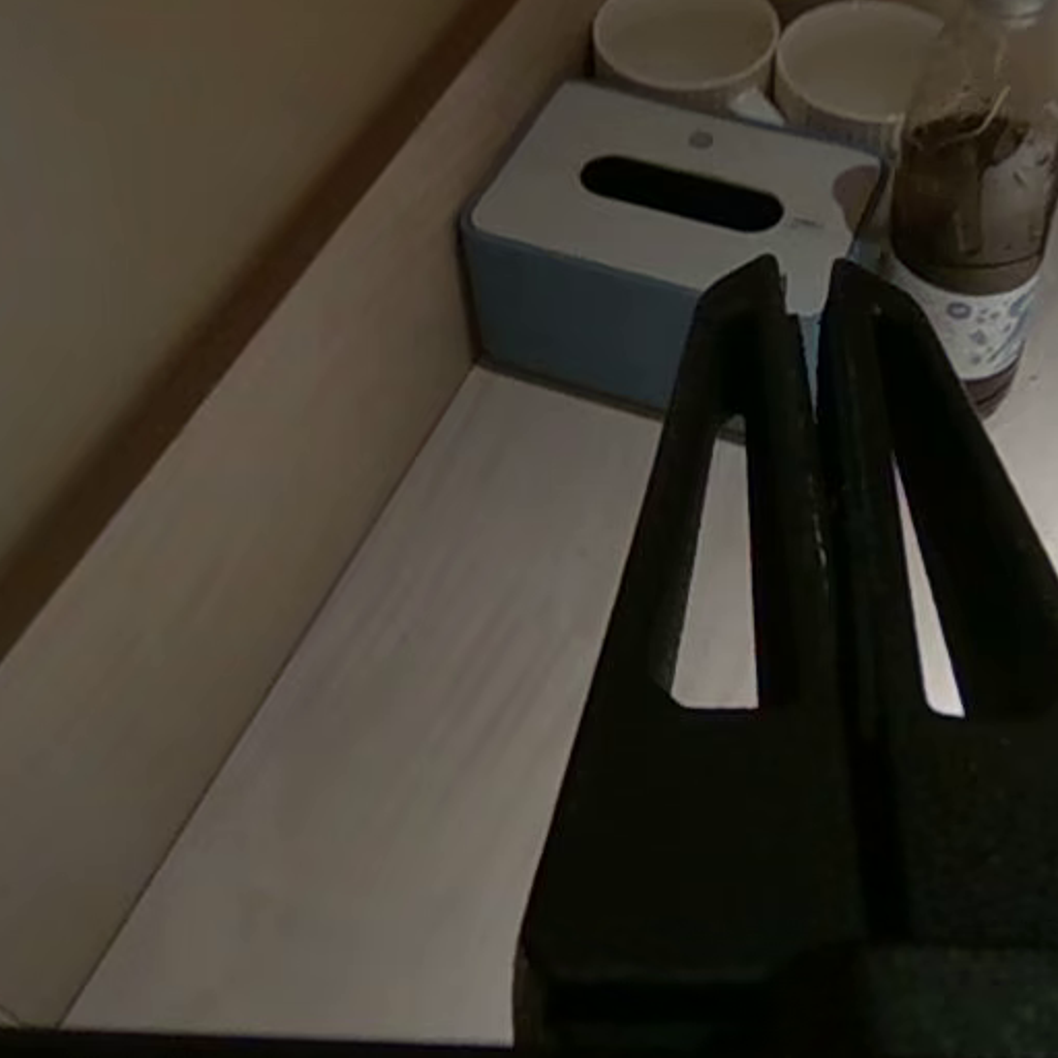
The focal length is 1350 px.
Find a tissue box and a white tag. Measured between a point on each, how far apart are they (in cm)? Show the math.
Tissue box: pixel (647, 193), depth: about 57.7 cm
White tag: pixel (978, 323), depth: about 54.7 cm
Offset in the image plane: about 14.6 cm
Depth offset = 57.7 - 54.7 = 3.0 cm
Distance = sqrt(offset in the image plane^2 + depth offset^2) = sqrt(14.6^2 + 3.0^2) = 14.9 cm
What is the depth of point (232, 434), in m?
0.445
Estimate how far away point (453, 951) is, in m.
0.459
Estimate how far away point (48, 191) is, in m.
0.352
